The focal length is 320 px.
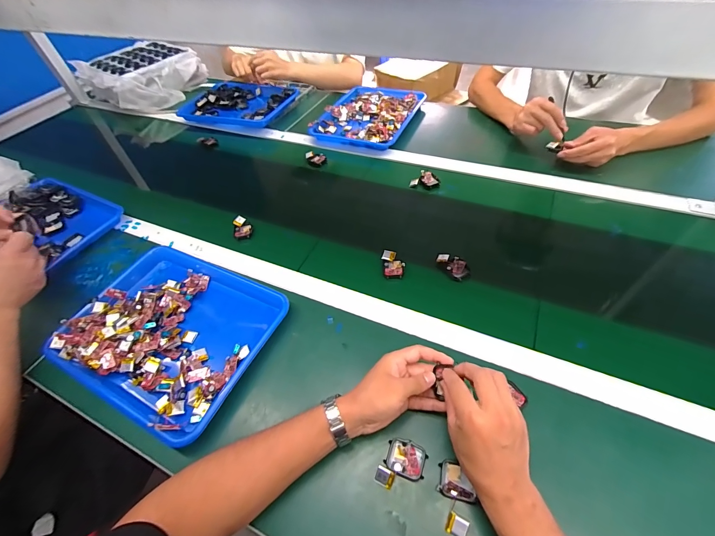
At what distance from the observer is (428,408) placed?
410mm

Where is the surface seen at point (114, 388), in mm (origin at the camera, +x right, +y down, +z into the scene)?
(-354, 175, 470)

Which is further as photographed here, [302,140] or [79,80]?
[79,80]

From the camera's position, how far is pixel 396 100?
0.912 metres

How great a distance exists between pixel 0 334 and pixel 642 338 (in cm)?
106.6

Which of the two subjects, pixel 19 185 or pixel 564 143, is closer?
pixel 564 143

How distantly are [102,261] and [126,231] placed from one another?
8.1 centimetres

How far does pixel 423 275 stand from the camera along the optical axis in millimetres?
559

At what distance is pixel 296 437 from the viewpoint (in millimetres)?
367

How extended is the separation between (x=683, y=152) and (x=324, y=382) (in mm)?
969

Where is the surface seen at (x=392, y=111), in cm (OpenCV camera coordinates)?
(9.5, -42.7, 88.0)

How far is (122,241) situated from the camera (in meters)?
0.694

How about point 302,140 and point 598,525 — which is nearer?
point 598,525

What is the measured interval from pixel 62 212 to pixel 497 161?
3.413 ft

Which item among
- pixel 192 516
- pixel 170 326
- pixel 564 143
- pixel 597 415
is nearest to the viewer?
pixel 192 516

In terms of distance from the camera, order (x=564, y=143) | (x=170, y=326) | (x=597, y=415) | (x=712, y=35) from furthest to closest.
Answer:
(x=564, y=143) > (x=170, y=326) > (x=597, y=415) > (x=712, y=35)

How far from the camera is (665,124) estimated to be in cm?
69.5

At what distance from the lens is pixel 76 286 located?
0.605 metres

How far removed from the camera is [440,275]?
0.558 meters

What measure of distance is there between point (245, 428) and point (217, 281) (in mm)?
264

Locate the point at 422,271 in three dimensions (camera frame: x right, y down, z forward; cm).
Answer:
(11.3, 0.6, 56.4)

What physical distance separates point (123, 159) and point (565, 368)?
5.289 ft

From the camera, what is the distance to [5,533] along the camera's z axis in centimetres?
49.7
